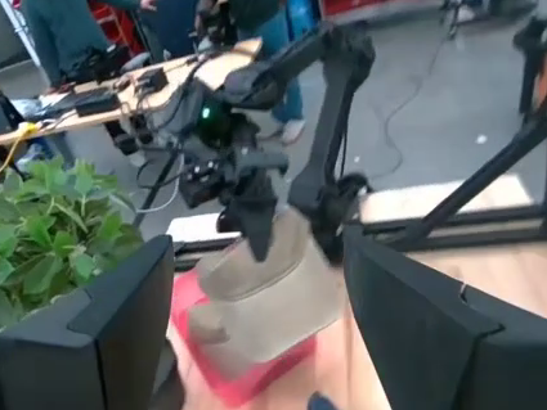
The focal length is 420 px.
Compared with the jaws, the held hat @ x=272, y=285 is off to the right.
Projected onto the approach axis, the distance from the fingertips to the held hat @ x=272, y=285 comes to 34.6 centimeters.
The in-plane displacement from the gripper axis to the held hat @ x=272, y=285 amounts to 4.9 centimeters right and 24.0 centimeters down.
